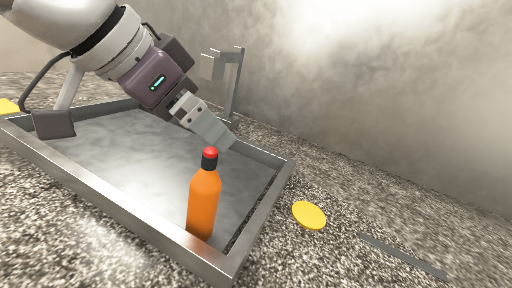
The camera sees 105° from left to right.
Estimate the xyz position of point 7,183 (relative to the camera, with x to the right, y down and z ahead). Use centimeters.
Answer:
(-57.4, 9.1, 45.8)

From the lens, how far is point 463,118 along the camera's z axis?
29.74 inches

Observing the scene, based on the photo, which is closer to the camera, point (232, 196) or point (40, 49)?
point (232, 196)

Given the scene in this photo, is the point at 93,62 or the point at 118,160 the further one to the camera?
the point at 118,160

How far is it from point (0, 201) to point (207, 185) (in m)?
0.459

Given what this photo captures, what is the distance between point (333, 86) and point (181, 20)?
0.881 metres

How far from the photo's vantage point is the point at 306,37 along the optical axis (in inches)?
34.27

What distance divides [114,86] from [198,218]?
3.642 feet

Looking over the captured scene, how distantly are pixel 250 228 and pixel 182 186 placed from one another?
0.239 metres

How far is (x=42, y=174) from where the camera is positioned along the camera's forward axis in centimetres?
50.2

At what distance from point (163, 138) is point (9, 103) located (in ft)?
1.709

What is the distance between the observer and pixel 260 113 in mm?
1087

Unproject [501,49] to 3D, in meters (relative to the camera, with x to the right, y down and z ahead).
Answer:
(0.812, -0.313, 0.656)

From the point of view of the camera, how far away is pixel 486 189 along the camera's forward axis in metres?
0.804

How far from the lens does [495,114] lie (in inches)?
28.20

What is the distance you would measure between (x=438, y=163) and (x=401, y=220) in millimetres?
367

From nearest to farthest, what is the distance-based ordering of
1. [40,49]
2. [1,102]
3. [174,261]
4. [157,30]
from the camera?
[174,261] < [1,102] < [157,30] < [40,49]

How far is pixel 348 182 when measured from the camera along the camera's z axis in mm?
809

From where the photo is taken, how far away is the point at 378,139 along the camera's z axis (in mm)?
898

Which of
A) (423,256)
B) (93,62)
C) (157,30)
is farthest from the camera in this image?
(157,30)

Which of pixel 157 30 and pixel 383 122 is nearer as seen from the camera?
pixel 383 122

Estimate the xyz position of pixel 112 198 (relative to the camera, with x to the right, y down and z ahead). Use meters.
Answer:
(-0.303, 0.115, 0.419)

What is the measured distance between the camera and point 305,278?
427 mm
